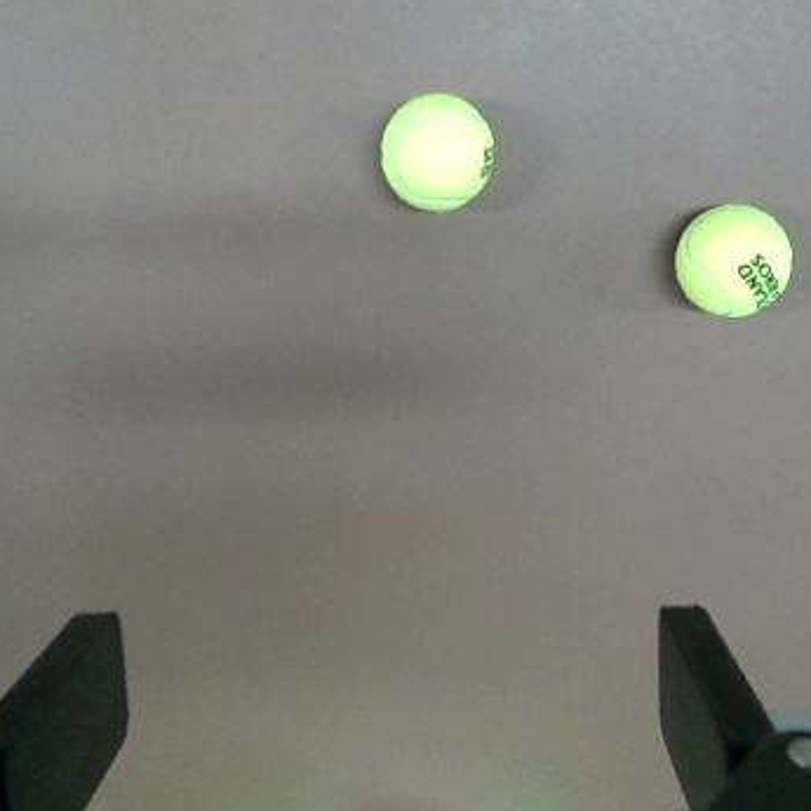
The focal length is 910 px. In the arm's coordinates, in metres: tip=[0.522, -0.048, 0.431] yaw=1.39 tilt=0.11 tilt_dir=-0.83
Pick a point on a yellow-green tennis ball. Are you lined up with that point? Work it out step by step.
Yellow-green tennis ball: at (736, 248)
Going straight down, the gripper lands at: (474, 248)
Error right in the image ≈ 0.153 m
Error up in the image ≈ 0.010 m
Image right, in the arm's axes = (cos(yaw), sin(yaw)) = (cos(1.39), sin(1.39)) = (0.180, 0.984)
Image up, in the arm's axes = (-sin(yaw), cos(yaw)) = (-0.984, 0.180)
Move = error right × image right + error up × image up = 0.153 × (0.180, 0.984) + 0.010 × (-0.984, 0.180) = (0.018, 0.152) m
Target = tip + move = (0.522, -0.048) + (0.018, 0.152) = (0.540, 0.104) m
Distance to move = √(0.018² + 0.152²) = 0.153 m
Lined up (within 0.02 m)? 0.153 ≥ 0.02, so no
